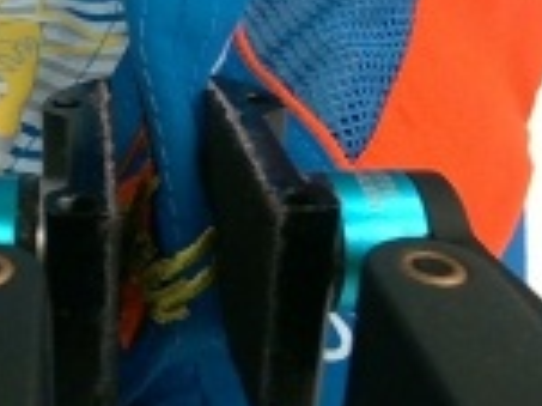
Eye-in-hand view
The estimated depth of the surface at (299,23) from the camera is 0.142 m.
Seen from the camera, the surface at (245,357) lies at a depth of 0.091 m.
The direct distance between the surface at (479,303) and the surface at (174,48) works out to 0.050 m.
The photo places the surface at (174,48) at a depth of 0.102 m.
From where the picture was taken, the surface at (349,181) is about 0.087 m away.
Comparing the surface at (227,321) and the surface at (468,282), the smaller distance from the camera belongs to the surface at (468,282).
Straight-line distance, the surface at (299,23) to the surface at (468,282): 0.079 m.
